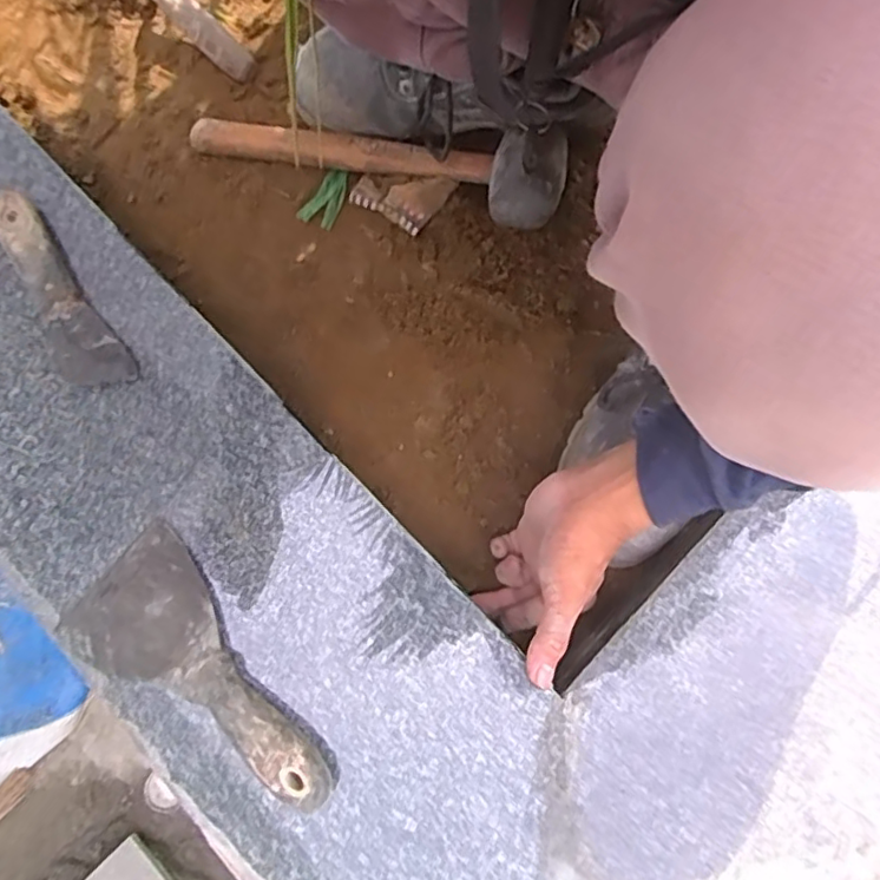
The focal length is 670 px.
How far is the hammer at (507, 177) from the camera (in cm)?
57.9
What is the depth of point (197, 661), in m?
0.398
